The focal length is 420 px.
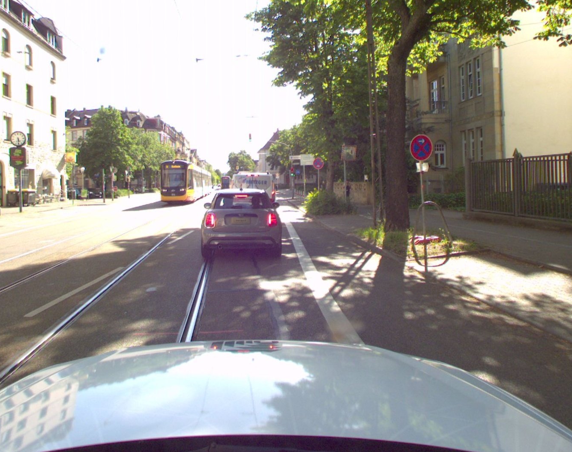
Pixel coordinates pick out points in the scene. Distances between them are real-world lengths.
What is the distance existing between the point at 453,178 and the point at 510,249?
16.9m

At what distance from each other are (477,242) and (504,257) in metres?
1.37

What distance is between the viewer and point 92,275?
22.9ft

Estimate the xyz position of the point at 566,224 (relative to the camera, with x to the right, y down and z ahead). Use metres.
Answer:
(6.93, -0.12, 11.40)

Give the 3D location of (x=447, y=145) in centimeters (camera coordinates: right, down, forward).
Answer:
(1025, -532, 2799)

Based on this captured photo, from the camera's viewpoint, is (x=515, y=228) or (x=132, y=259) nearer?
(x=132, y=259)

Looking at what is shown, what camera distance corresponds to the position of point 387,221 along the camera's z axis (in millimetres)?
11620

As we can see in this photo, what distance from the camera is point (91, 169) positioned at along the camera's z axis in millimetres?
57479

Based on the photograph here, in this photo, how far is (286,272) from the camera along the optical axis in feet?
24.0

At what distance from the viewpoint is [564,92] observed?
23733 mm

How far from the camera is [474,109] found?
83.0 feet

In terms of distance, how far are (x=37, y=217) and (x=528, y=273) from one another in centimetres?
2408

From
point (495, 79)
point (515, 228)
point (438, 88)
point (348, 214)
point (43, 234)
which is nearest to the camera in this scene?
point (515, 228)

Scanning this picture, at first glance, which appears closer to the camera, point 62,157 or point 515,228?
point 515,228

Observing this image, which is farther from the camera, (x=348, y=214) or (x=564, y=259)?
(x=348, y=214)

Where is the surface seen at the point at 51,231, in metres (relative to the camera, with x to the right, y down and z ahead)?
(-8.60, 0.21, 14.36)

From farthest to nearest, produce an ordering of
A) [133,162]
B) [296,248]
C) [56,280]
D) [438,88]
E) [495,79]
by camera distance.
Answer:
1. [133,162]
2. [438,88]
3. [495,79]
4. [296,248]
5. [56,280]

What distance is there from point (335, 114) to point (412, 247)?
10020 mm

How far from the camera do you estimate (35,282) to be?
21.0 ft

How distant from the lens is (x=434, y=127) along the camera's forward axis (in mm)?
27645

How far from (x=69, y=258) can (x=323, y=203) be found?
44.2 feet

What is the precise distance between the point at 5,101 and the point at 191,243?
2911 centimetres

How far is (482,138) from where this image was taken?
82.5ft
